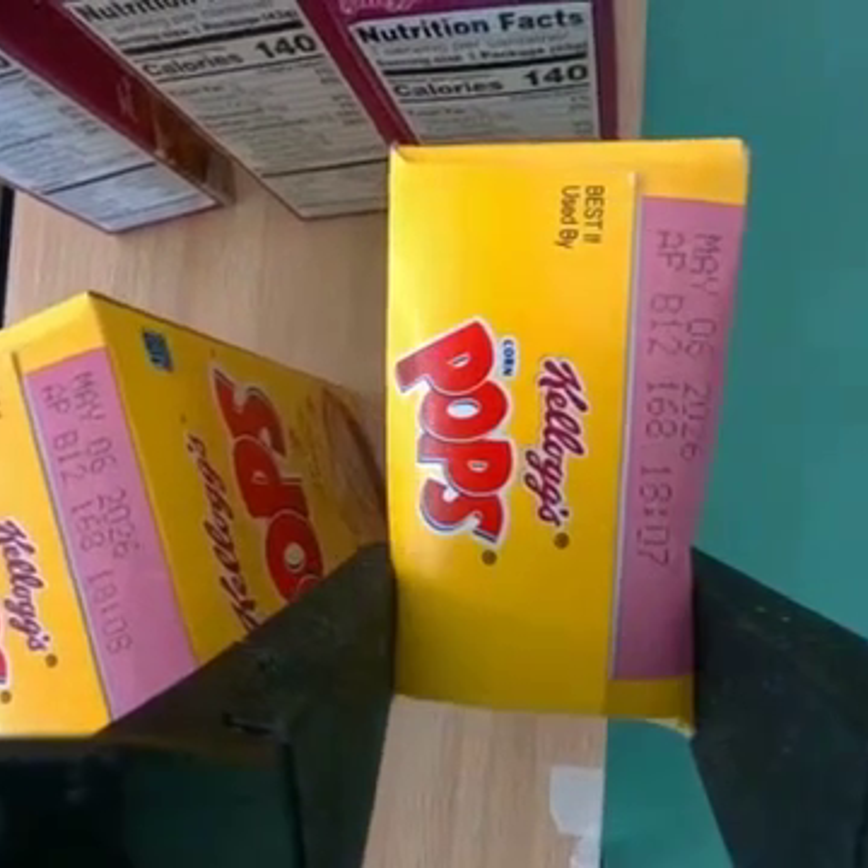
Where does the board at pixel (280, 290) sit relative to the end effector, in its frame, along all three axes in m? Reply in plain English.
0.064 m to the left, 0.019 m up and 0.137 m forward in the gripper frame.
